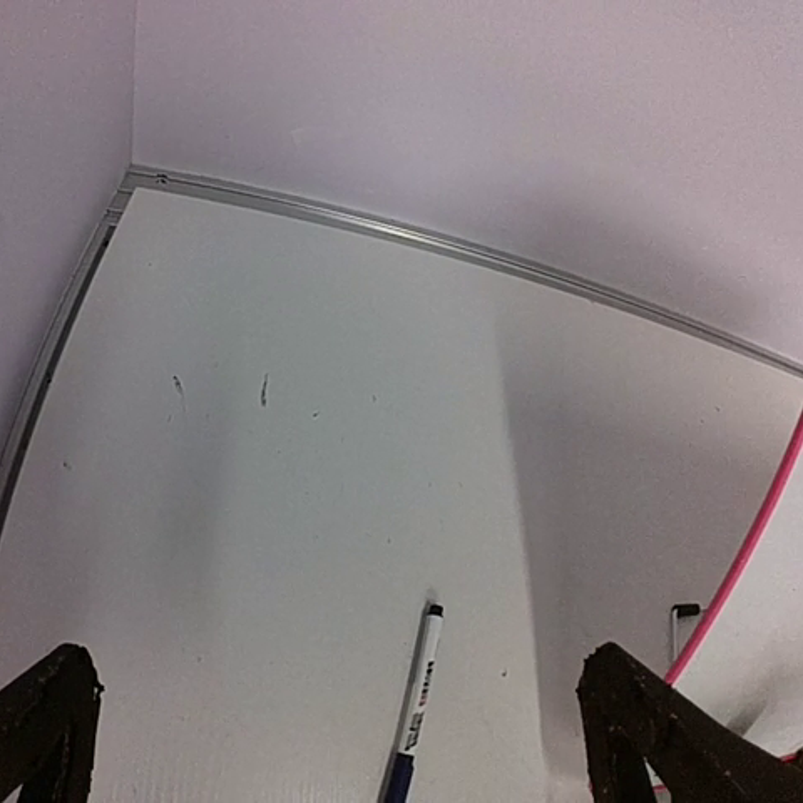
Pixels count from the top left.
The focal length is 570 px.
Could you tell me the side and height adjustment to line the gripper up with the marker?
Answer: Right by 3.4 centimeters, down by 25.2 centimeters
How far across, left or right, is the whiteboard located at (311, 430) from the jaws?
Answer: Left by 2.4 centimeters
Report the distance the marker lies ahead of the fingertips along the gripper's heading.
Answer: 10.2 centimeters
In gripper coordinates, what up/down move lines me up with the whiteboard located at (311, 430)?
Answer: Down by 11.3 centimeters
